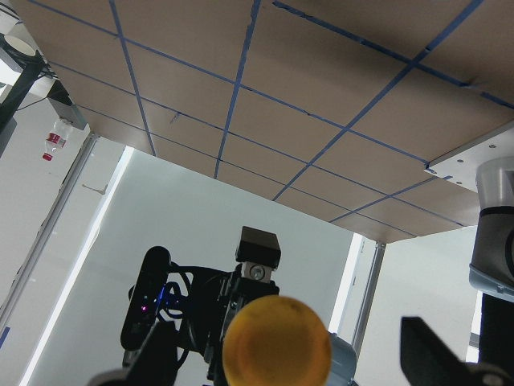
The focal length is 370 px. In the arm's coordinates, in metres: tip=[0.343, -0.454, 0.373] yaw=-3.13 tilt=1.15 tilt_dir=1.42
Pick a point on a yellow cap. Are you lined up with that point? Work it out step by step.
Yellow cap: at (277, 342)
Where the gripper would land if it went straight down: above the image
Gap right in the image ~ -0.004 m
Gap up in the image ~ 0.029 m (measured in the arm's xy plane; from this camera angle, the point appears below the landing spot)
Image right, in the arm's axes = (cos(yaw), sin(yaw)) = (cos(-3.13), sin(-3.13)) = (-1.000, -0.012)
Image up, in the arm's axes = (-sin(yaw), cos(yaw)) = (0.012, -1.000)
Move = gap right * image right + gap up * image up = -0.004 * (-1.000, -0.012) + 0.029 * (0.012, -1.000) = (0.004, -0.029) m
New position = tip + move = (0.343, -0.454) + (0.004, -0.029) = (0.347, -0.483) m
Length of the move = sqrt(0.004**2 + (-0.029)**2) = 0.029 m
Lined up (within 0.02 m)? 0.029 >= 0.02, so no
